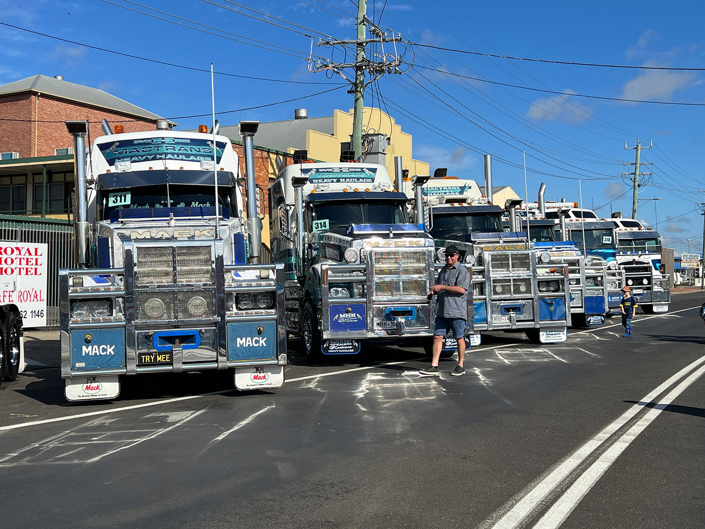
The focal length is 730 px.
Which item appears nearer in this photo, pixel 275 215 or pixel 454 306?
pixel 454 306

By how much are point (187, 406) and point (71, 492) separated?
361 centimetres

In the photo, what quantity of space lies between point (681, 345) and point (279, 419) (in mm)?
10985

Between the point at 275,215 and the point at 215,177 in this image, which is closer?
the point at 215,177

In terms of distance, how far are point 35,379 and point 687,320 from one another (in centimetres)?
1984

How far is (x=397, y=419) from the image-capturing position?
795 centimetres

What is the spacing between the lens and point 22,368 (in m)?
12.4

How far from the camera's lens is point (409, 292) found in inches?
501

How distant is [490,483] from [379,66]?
2372cm

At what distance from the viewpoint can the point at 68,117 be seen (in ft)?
140

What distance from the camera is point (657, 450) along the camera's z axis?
6453 millimetres

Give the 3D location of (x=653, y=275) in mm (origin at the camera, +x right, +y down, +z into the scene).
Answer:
(11454, 430, 27828)

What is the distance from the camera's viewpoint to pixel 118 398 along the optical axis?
32.4ft

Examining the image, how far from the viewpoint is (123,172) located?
11695 millimetres

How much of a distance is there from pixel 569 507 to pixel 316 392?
5372 mm

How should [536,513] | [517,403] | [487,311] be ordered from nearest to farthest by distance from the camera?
1. [536,513]
2. [517,403]
3. [487,311]

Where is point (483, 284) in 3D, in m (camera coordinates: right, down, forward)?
(2.76, 0.41, 15.34)

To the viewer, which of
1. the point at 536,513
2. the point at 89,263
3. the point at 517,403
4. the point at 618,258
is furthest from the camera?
the point at 618,258

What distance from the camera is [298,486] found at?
5480 mm

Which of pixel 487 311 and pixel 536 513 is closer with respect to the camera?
pixel 536 513

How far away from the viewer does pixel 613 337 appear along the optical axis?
58.2 ft

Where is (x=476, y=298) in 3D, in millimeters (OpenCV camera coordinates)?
(2593, 706, 15234)

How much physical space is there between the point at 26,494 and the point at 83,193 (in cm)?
679
